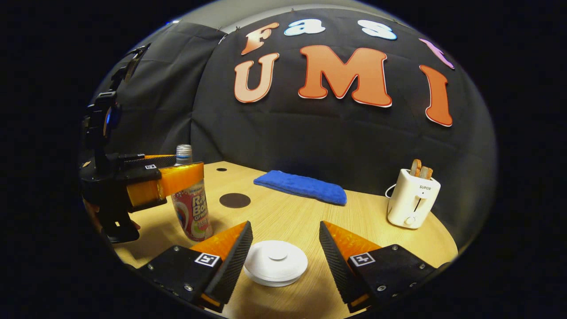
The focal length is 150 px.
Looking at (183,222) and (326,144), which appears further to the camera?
(326,144)

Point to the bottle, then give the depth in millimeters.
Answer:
(191, 208), 178 millimeters

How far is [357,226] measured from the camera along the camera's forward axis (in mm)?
306

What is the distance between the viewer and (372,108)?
393 mm

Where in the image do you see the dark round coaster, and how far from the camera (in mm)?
(234,200), 410 mm

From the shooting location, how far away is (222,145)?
31.83 inches

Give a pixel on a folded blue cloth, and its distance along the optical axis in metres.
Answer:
(301, 186), 0.519 metres

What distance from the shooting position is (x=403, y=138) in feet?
1.198

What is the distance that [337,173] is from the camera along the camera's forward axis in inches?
21.39

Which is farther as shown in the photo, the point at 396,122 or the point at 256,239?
the point at 396,122

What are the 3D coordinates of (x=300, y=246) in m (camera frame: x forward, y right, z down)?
(0.239, 0.031, 0.190)

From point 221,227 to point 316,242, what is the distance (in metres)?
0.214

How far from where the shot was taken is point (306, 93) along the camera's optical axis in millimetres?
492

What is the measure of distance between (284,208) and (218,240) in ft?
1.012

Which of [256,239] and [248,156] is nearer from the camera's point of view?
[256,239]

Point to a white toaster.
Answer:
[413,197]

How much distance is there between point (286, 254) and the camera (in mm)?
141

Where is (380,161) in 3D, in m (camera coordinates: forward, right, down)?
(0.440, 0.356, -0.010)

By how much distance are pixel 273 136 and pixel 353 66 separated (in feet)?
1.600

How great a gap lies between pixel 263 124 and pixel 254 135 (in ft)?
0.262

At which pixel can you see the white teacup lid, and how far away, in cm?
[275,262], 12.9 cm

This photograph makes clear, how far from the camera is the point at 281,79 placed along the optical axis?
520 millimetres
